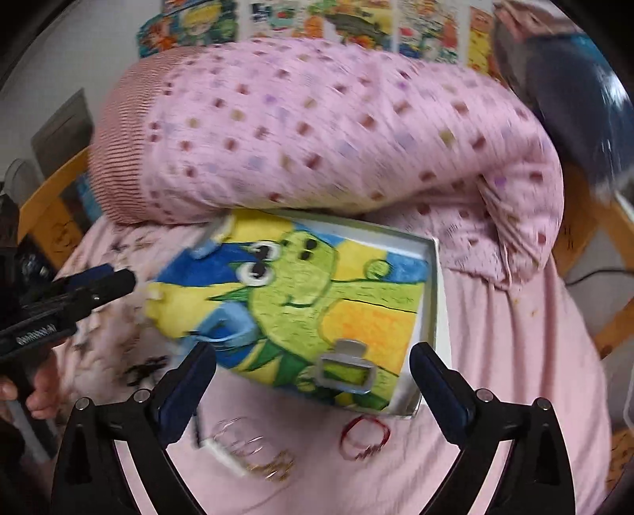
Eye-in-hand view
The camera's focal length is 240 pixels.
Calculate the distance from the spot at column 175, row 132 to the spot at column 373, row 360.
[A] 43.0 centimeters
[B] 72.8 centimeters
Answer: A
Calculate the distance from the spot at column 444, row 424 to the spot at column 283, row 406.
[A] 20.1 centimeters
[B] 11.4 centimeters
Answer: A
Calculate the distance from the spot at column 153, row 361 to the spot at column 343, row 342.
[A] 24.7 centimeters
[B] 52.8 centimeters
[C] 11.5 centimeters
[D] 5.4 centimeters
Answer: A
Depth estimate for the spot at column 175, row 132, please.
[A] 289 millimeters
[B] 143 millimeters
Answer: A
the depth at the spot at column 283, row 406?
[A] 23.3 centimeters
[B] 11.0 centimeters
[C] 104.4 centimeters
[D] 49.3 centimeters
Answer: A
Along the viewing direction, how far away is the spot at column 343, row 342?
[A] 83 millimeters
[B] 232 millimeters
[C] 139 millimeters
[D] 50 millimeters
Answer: B
